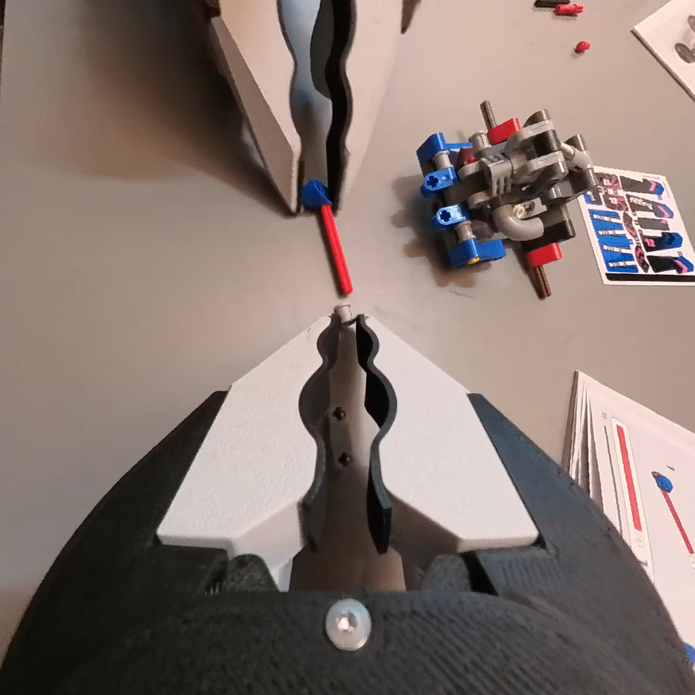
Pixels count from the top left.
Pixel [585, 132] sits 0.248 meters from the camera.
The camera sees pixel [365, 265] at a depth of 0.171 meters.
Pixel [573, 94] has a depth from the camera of 0.256 meters.
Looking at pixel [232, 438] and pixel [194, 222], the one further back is pixel [194, 222].
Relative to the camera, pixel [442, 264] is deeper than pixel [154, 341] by 0.049 meters.
